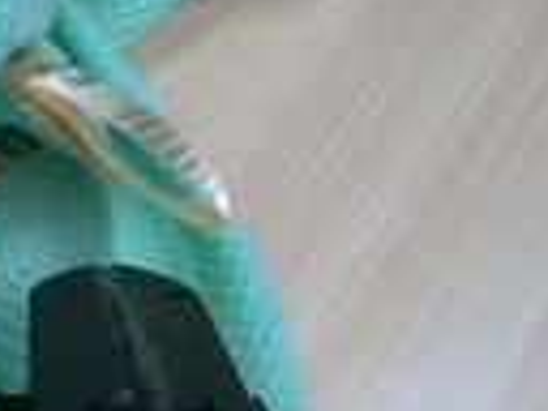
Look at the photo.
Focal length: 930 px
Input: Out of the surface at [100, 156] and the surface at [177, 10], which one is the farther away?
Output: The surface at [177, 10].
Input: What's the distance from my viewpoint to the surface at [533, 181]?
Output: Roughly 8 inches.
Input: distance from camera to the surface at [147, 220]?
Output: Roughly 5 inches.
